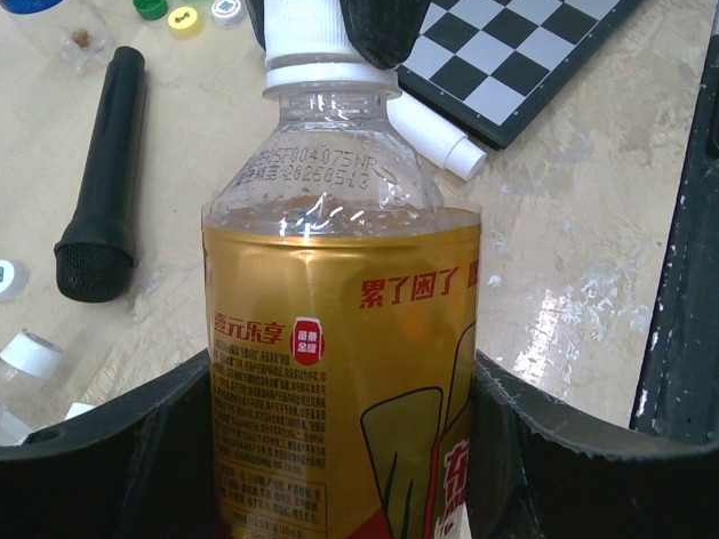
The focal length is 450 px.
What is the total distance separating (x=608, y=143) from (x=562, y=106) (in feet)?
0.159

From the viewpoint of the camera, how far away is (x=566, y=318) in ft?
0.991

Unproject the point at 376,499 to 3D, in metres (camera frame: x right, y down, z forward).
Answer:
(0.004, 0.048, 0.092)

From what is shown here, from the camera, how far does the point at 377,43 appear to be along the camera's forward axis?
0.090 metres

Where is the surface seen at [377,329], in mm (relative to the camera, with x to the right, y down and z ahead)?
(4, 12, 86)

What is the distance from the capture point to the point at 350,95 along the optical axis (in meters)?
0.096

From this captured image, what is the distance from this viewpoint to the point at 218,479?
10.3cm

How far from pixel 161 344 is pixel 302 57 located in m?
0.278

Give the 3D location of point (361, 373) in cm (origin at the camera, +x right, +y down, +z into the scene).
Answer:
(0.0, 2.0, 8.7)

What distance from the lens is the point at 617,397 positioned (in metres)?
0.280

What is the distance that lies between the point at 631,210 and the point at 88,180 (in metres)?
0.405

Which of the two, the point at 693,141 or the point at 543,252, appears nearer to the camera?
the point at 543,252

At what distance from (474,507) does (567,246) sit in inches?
10.06

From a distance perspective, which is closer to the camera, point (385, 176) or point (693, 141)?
point (385, 176)

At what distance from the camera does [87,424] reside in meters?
0.079

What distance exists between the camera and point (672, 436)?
0.266 metres

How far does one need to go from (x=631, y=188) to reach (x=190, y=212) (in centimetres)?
34.4

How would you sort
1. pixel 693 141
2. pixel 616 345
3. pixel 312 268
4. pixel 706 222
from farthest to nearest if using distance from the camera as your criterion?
1. pixel 693 141
2. pixel 706 222
3. pixel 616 345
4. pixel 312 268

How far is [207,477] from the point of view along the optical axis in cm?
11.0

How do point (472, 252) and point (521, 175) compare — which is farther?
point (521, 175)

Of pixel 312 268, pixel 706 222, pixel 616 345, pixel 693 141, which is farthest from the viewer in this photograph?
pixel 693 141

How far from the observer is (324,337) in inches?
3.34

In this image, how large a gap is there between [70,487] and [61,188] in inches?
15.34
